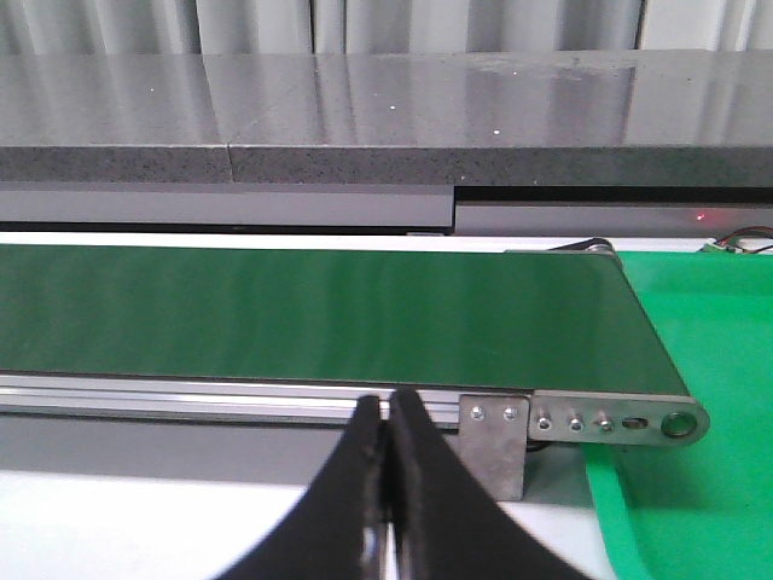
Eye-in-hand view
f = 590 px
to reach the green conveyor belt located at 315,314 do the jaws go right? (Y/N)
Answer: N.
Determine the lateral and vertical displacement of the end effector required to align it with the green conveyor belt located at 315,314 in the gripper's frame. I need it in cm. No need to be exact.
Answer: 4 left; 7 down
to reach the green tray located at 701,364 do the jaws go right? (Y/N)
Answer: Y.
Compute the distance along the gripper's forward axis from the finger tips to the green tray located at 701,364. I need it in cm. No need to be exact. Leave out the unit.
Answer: 25
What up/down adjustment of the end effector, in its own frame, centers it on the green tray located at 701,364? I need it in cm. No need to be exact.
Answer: 12 down
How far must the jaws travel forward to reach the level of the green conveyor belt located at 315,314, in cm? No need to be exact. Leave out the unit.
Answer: 22
